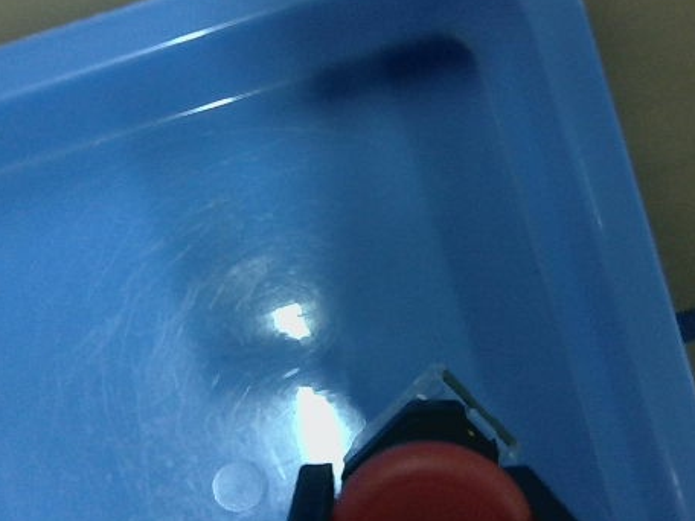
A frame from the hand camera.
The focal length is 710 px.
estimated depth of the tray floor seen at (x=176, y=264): 0.214 m.
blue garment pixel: Not in frame.
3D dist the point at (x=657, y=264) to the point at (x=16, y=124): 0.169 m.
